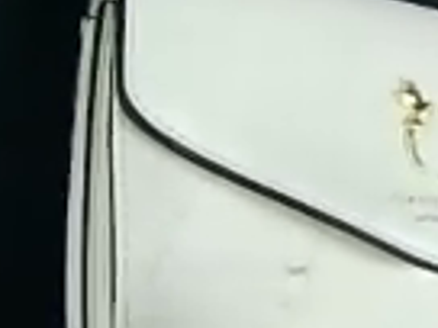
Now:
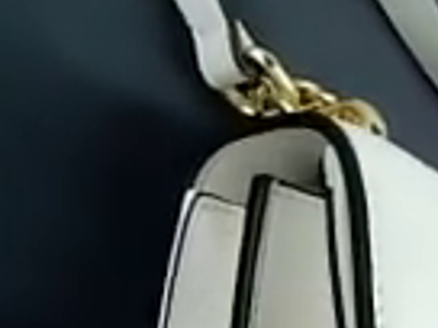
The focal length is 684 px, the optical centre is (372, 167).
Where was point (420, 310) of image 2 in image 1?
[228, 92]
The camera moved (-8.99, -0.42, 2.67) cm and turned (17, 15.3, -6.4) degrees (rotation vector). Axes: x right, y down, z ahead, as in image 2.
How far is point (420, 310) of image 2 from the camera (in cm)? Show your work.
Same point in image 1: (228, 92)
Lens distortion: small
Without the rotation = (228, 92) rotated by (-17, -15.3, 6.4) degrees = (16, 272)
Disparity in x = 16 - 420 = -404 px
Pixels from centre = 16 - 372 = -356 px
Depth = (focal length * move right - pixels from centre * move ahead) / disparity = (684 * (-8.99) - (-356) * 2.67) / (-404) = (-6149.16 - (-950.52)) / (-404) = -5198.64 / (-404) = 12.9 cm
